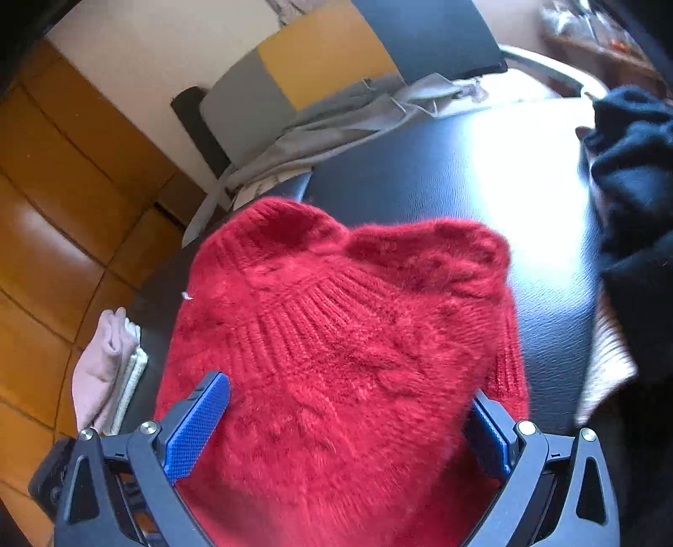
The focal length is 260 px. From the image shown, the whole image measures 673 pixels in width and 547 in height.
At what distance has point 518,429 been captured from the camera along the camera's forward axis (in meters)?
0.064

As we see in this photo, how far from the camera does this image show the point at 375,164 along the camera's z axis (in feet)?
0.997

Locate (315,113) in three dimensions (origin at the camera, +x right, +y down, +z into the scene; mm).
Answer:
(-63, -561, 660)

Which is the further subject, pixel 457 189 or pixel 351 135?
pixel 351 135

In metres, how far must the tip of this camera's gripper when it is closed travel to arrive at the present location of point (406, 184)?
0.207

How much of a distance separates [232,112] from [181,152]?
0.604 meters

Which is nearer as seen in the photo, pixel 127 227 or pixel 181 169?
pixel 127 227

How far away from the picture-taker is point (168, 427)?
0.224 feet

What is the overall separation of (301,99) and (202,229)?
568mm

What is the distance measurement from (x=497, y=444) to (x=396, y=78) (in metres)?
0.853

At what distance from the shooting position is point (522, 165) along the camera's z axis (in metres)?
0.177

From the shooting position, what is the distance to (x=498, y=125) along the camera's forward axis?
0.223 m

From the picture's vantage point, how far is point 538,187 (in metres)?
0.158

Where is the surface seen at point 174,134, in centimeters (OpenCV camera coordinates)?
(-88.7, -88.3, 102.2)

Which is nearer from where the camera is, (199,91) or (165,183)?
(199,91)

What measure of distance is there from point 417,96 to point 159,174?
1343 millimetres

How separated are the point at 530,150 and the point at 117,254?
4.604 ft

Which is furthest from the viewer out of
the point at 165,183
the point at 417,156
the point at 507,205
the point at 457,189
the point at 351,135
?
the point at 165,183

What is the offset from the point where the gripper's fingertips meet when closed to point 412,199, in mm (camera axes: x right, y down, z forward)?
(73, -129, 103)

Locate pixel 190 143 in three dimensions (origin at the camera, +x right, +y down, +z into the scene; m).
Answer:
(-0.799, -0.832, 1.083)

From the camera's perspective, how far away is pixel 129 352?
1.253 feet

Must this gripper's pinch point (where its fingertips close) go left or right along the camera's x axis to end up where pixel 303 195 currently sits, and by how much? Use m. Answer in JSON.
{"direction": "left", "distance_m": 0.049}

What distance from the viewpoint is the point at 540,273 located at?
0.131 meters

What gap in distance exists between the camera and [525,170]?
17.3 centimetres

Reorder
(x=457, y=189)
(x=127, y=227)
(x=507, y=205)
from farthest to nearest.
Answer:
(x=127, y=227), (x=457, y=189), (x=507, y=205)

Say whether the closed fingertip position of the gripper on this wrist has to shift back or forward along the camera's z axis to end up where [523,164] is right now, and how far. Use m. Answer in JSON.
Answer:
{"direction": "forward", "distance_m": 0.048}
